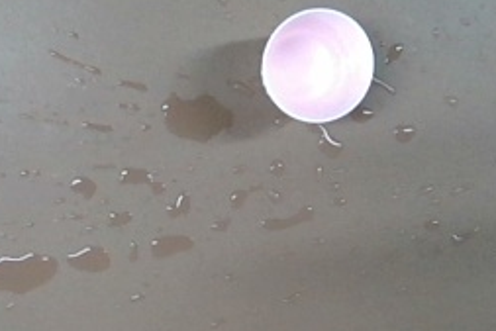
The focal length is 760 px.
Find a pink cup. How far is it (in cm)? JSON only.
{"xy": [322, 87], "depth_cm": 57.9}
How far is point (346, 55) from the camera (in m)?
0.570
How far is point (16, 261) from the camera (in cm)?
64.3
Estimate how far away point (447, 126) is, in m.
0.610
